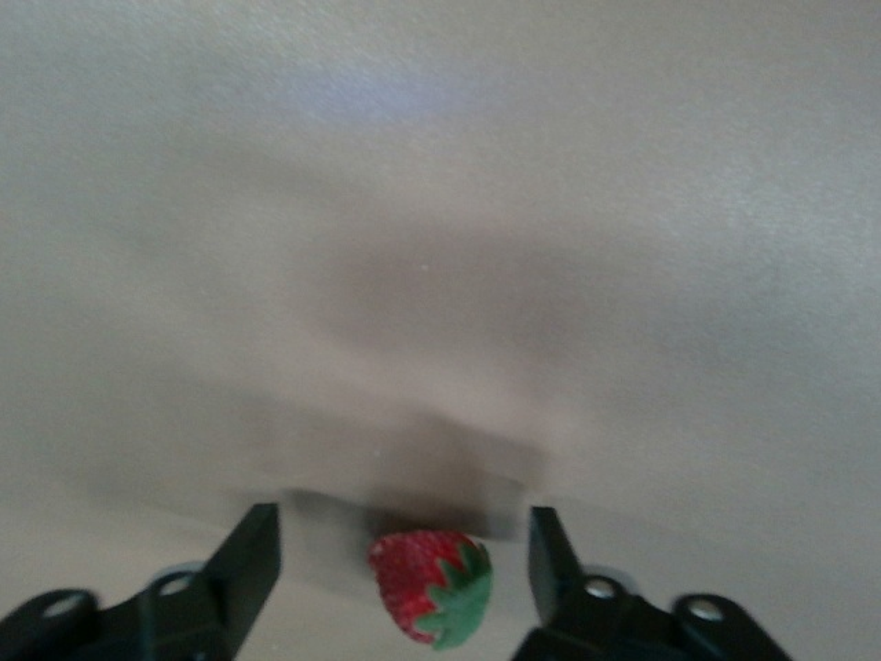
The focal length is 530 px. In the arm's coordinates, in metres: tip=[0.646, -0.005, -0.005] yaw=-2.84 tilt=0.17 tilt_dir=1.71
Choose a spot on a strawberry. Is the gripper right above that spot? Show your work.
Strawberry: at (432, 572)
Spot straight below the gripper: (408, 526)
Gap right in the image ≈ 0.008 m
Gap up in the image ≈ 0.004 m
Image right, in the arm's axes = (cos(yaw), sin(yaw)) = (cos(-2.84), sin(-2.84)) = (-0.955, -0.297)
Image up, in the arm's axes = (-sin(yaw), cos(yaw)) = (0.297, -0.955)
Move = gap right × image right + gap up × image up = 0.008 × (-0.955, -0.297) + 0.004 × (0.297, -0.955) = (-0.006, -0.006) m
Goal = tip + move = (0.646, -0.005) + (-0.006, -0.006) = (0.640, -0.011) m
Distance to move = √((-0.006)² + (-0.006)²) = 0.008 m
Lined up (within 0.02 m)? 0.008 < 0.02, so yes
